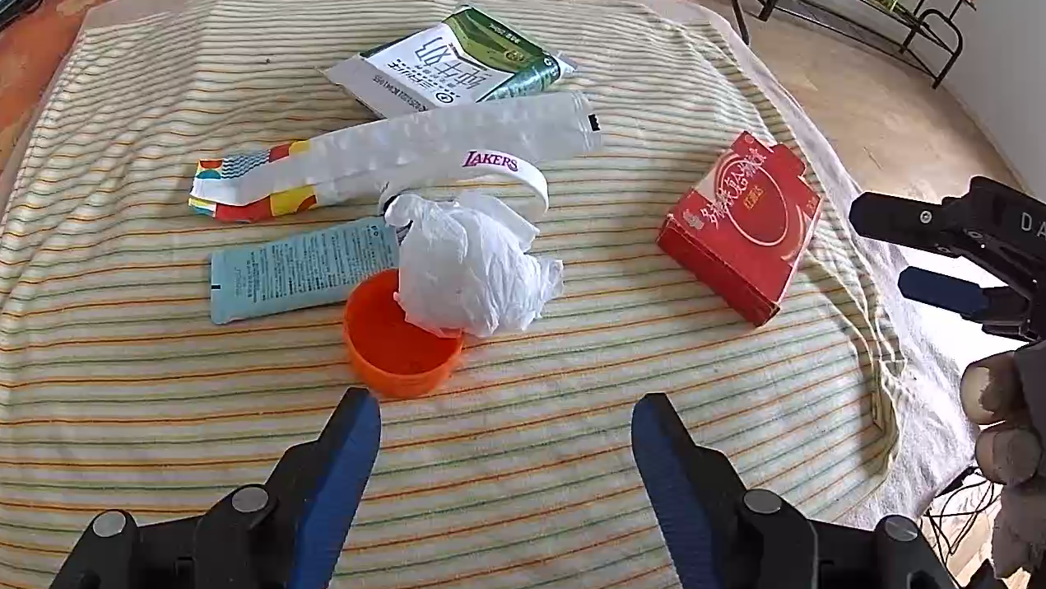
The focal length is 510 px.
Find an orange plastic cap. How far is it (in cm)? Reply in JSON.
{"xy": [397, 359], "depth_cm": 18.4}
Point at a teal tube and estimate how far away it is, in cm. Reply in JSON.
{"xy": [305, 269], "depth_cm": 20.6}
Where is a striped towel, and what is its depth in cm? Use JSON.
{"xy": [507, 559], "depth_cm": 16.7}
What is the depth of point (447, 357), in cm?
18.6
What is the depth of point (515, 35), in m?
0.31
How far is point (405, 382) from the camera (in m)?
0.18
